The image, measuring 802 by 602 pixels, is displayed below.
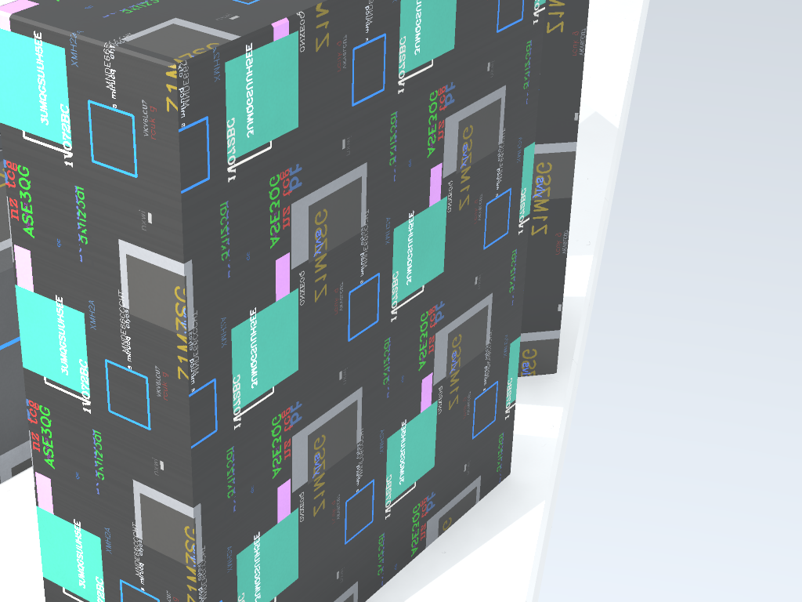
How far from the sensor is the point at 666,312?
8.396 feet

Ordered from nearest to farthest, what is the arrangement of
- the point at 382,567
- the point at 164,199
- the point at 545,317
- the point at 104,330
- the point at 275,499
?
the point at 164,199, the point at 104,330, the point at 275,499, the point at 382,567, the point at 545,317

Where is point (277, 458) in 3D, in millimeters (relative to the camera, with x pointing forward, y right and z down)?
(477, -35, 45)

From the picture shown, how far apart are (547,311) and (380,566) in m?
0.154

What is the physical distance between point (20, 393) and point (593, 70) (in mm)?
487

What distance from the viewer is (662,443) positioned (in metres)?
2.244

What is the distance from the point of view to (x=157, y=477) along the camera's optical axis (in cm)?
45.2

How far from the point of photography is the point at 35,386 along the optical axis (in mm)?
469

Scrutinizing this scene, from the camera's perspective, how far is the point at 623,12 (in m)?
1.069

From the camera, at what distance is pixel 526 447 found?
0.633 m

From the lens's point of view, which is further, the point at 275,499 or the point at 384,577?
the point at 384,577

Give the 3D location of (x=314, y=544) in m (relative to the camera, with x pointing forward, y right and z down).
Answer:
(0.510, -0.026, 0.074)

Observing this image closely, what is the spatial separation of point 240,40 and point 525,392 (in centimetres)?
29.4

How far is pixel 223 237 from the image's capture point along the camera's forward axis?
0.423m

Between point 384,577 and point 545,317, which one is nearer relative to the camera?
point 384,577

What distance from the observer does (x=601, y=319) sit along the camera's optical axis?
2534 mm

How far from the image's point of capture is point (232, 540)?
18.50 inches

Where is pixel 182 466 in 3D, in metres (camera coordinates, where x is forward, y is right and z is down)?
(0.444, -0.058, 0.044)

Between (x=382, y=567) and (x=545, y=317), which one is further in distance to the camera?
(x=545, y=317)

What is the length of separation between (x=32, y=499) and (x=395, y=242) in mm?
186

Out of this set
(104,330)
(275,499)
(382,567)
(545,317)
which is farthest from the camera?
(545,317)

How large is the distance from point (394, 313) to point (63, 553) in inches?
4.78

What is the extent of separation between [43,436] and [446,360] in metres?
0.137
